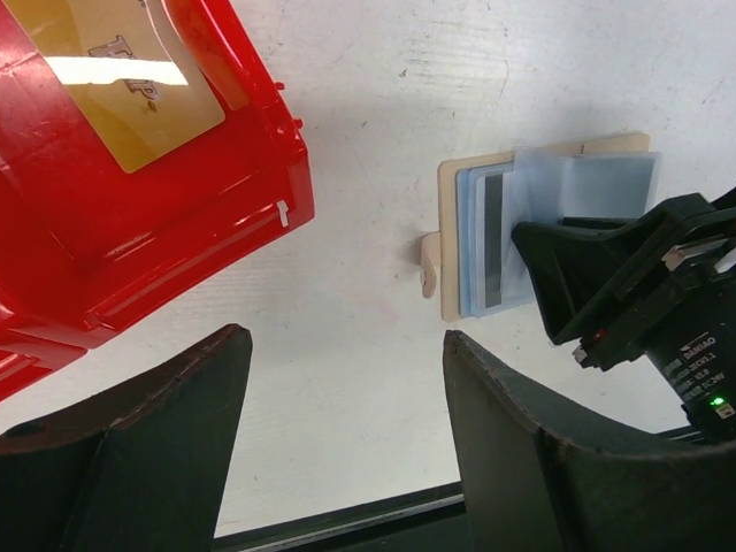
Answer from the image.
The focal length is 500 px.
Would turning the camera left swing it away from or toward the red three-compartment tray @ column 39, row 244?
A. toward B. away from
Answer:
A. toward
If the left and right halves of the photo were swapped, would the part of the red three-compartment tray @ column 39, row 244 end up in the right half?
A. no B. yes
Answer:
B. yes
